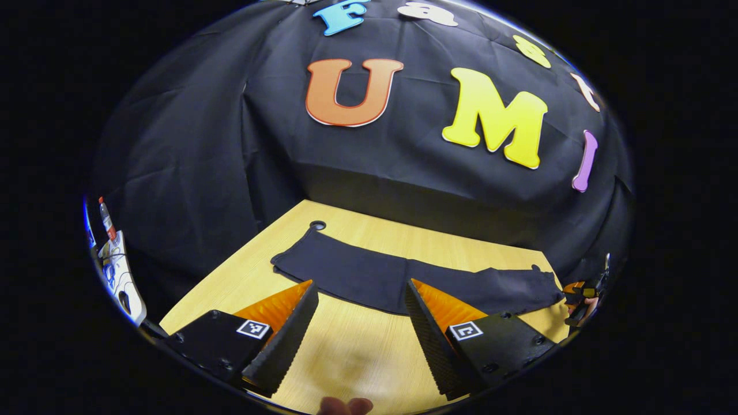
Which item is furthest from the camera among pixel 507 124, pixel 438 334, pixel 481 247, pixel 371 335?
pixel 481 247

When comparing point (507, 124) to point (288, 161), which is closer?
point (507, 124)

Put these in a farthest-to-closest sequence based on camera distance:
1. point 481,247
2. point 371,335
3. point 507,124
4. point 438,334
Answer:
1. point 481,247
2. point 507,124
3. point 371,335
4. point 438,334

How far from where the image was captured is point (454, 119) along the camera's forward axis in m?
0.421

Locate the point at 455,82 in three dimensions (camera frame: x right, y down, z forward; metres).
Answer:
(0.250, -0.417, 0.358)

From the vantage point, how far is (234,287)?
11.90 inches

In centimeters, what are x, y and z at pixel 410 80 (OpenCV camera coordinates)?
(12.4, -42.7, 39.2)

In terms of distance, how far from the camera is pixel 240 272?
13.60 inches

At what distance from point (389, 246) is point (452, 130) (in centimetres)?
43.3

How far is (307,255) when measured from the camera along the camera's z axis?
44.0 centimetres

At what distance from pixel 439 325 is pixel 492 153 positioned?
1.877 ft

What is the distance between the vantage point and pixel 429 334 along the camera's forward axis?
0.078m

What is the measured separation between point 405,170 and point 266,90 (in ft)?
1.980

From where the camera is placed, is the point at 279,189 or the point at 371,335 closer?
the point at 371,335

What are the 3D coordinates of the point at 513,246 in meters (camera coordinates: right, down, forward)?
(0.618, 0.169, 0.590)

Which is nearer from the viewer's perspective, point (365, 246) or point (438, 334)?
point (438, 334)

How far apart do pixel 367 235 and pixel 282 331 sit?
51.0cm

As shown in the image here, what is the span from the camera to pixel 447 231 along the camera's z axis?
0.633m

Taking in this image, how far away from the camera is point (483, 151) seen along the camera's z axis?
1.478 feet

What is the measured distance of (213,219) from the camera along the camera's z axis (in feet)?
1.851

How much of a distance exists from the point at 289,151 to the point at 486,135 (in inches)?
25.07

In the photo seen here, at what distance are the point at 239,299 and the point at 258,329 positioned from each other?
343 mm

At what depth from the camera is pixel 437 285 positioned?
40.4cm
